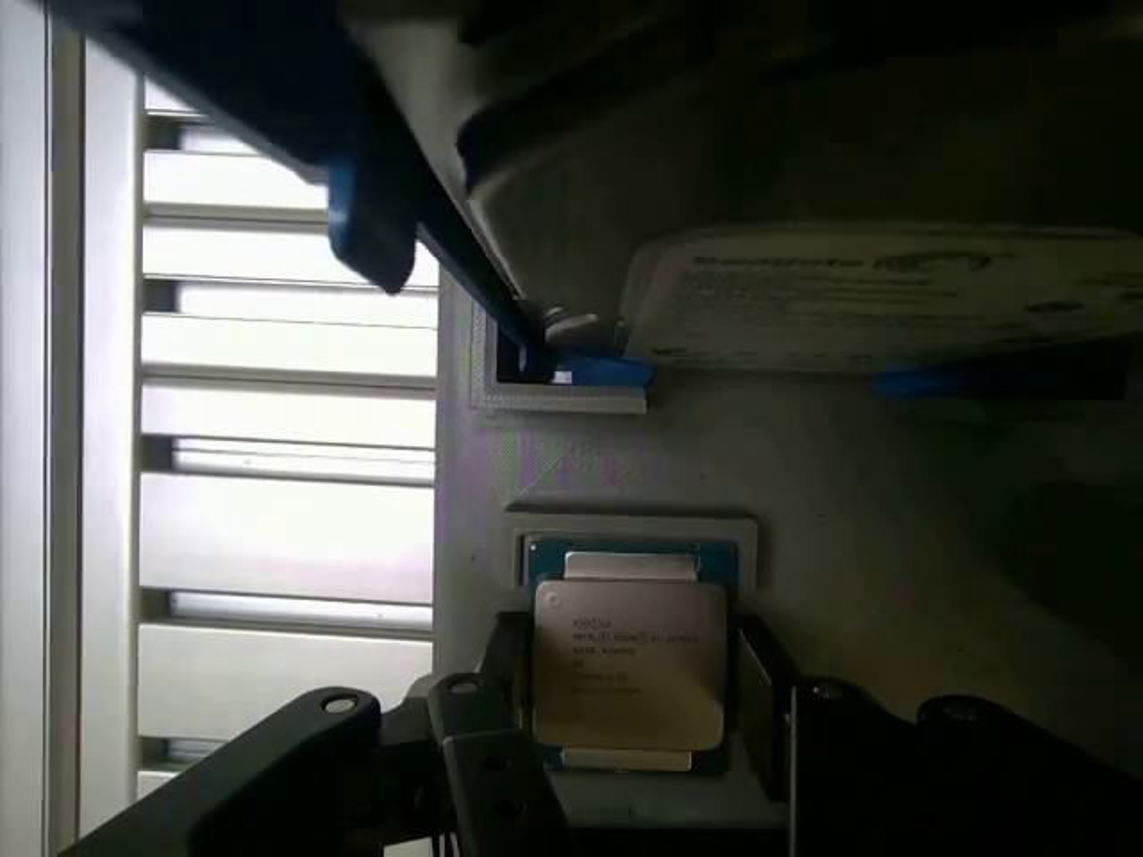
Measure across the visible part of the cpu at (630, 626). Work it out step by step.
Physical size ≈ 4.6 cm
Endpoints: (627, 769), (632, 547)
Apparent size = √((632 - 627)² + (769 - 547)²) = 222 px
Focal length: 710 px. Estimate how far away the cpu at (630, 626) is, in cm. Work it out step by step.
Depth = focal length · physical size / apparent size = 710 · 4.6 / 222 = 14.7 cm
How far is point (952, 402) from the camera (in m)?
0.16
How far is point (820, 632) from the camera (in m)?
0.17
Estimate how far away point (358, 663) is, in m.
0.18
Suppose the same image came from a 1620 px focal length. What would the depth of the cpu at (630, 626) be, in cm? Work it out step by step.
Depth = focal length · physical size / apparent size = 1620 · 4.6 / 222 = 33.6 cm
